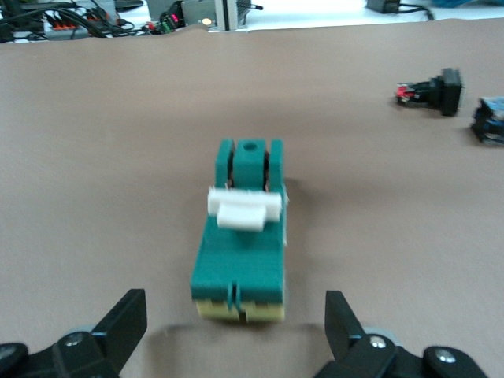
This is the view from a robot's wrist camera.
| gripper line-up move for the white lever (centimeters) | right 0, up 5 |
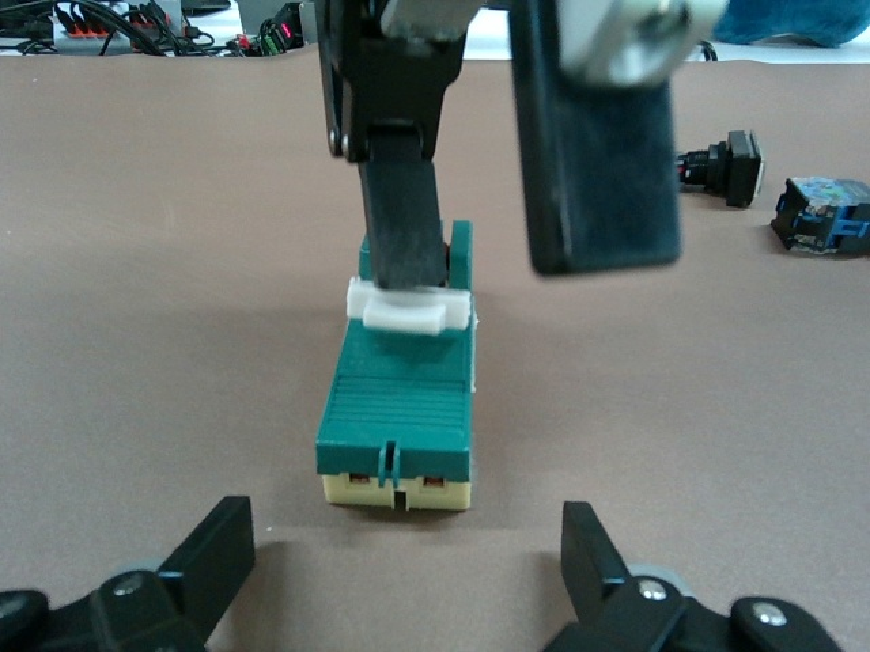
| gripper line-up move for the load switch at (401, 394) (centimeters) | left 0, up 4 |
